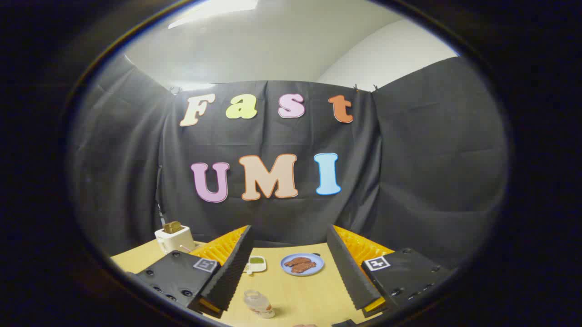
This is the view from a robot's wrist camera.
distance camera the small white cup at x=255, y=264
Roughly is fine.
530 millimeters
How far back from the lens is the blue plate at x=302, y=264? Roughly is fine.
534 millimeters
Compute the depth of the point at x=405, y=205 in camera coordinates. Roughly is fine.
675 millimeters
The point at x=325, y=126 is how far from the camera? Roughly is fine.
949 millimeters
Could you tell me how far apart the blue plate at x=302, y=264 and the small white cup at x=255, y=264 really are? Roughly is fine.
212 millimeters
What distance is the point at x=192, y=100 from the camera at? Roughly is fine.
891 millimeters
